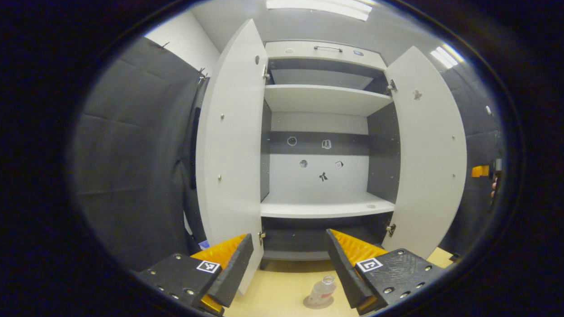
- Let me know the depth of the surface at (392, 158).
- 44.8 centimetres
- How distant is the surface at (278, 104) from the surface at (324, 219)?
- 67.0 centimetres
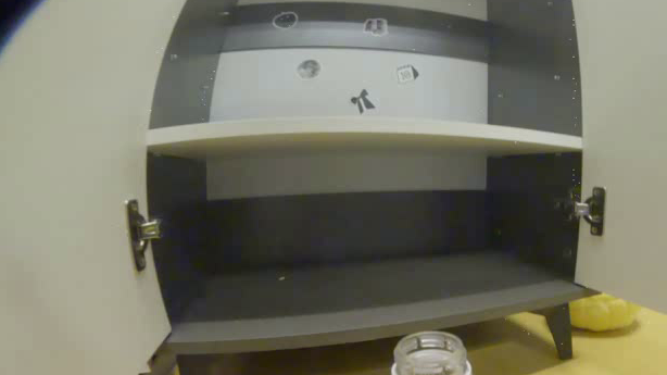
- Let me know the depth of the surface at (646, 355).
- 27.8 centimetres
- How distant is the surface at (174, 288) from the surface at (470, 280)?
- 37.3 centimetres
